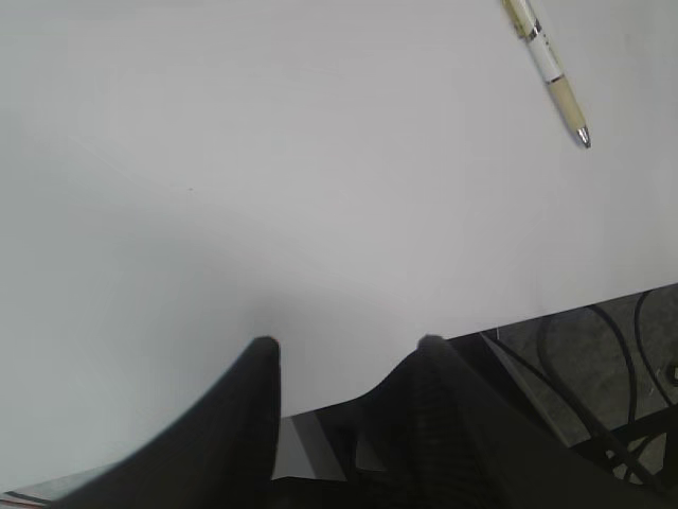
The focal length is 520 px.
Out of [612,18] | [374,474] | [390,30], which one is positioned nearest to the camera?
[390,30]

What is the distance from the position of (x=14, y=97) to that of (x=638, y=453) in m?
0.575

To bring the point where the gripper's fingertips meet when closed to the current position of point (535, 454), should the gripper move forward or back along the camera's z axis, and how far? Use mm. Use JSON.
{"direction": "back", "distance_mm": 48}

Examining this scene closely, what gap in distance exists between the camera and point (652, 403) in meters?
1.316

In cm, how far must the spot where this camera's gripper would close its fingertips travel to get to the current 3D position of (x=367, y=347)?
21.4

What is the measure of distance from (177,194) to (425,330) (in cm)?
17.6

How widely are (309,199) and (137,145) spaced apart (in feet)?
0.329

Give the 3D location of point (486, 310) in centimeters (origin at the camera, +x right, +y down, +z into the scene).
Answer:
(9.9, 4.8, 35.0)

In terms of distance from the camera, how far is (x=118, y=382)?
0.294m

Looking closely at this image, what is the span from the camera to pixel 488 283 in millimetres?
349

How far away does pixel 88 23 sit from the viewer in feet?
0.905

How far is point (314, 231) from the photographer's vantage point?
1.035ft

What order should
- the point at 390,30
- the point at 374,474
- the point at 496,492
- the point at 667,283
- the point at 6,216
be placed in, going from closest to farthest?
the point at 496,492 → the point at 6,216 → the point at 390,30 → the point at 667,283 → the point at 374,474

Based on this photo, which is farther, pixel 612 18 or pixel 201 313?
pixel 612 18

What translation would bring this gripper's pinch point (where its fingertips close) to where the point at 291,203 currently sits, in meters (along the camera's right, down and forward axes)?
(-0.031, -0.053, 0.190)

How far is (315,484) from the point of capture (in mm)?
338

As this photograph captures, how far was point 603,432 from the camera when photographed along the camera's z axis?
0.501 meters

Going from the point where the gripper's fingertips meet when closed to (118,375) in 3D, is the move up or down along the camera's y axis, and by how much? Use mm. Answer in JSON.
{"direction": "down", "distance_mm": 45}

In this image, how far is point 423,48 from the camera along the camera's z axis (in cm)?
32.3

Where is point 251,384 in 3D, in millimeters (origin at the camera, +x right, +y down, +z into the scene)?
(-16, 26, 94)

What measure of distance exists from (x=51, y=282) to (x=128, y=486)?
25.1 centimetres

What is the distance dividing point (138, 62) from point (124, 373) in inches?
6.76

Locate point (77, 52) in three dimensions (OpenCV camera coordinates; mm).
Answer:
(-137, -97, 276)

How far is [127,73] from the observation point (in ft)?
0.927

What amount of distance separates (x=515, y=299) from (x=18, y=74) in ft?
1.057

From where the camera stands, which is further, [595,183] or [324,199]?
[595,183]

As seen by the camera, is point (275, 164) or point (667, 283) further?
point (667, 283)
